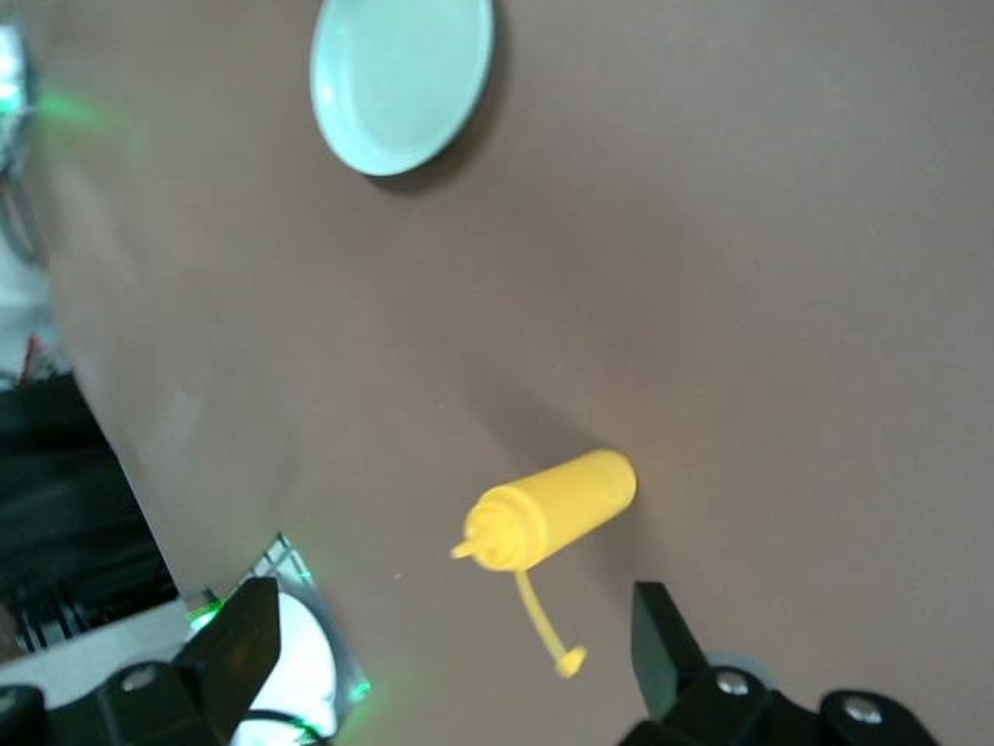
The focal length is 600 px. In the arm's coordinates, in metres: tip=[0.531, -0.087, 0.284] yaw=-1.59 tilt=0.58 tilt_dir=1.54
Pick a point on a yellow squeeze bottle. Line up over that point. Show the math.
Yellow squeeze bottle: pixel (525, 519)
Where the gripper would land: (715, 423)
Offset right in the picture ≈ -0.064 m
Offset up in the picture ≈ -0.034 m
Picture right, in the arm's axes = (cos(yaw), sin(yaw)) = (cos(-1.59), sin(-1.59)) = (-0.019, -1.000)
Picture up, in the arm's axes = (-sin(yaw), cos(yaw)) = (1.000, -0.019)
Move = offset right × picture right + offset up × picture up = -0.064 × (-0.019, -1.000) + (-0.034) × (1.000, -0.019) = (-0.033, 0.065) m
New position = tip + move = (0.531, -0.087) + (-0.033, 0.065) = (0.498, -0.022) m
Length of the move = √((-0.033)² + 0.065²) = 0.073 m
Lined up before the move (within 0.02 m)? 0.073 ≥ 0.02, so no
